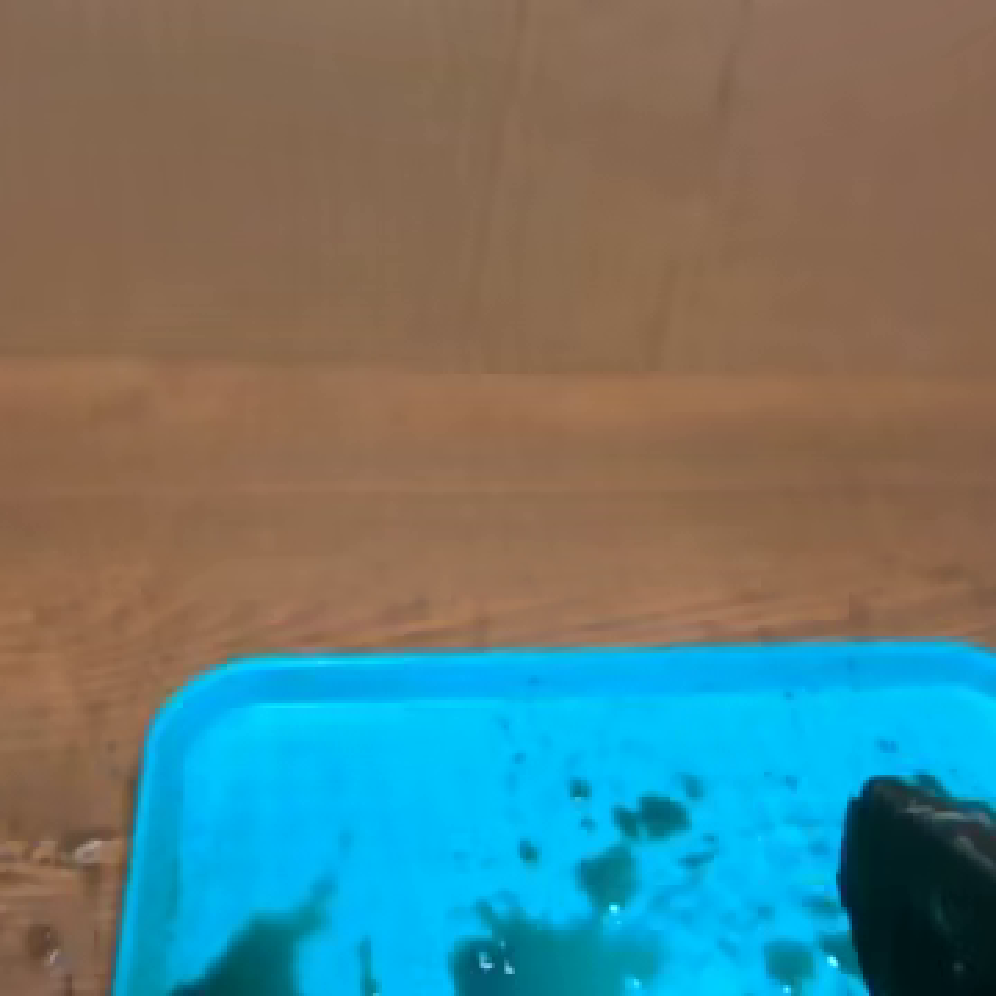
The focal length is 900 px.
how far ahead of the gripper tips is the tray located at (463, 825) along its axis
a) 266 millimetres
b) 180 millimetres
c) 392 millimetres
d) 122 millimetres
b) 180 millimetres
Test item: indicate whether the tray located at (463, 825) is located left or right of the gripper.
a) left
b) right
b) right
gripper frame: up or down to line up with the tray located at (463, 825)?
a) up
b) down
b) down
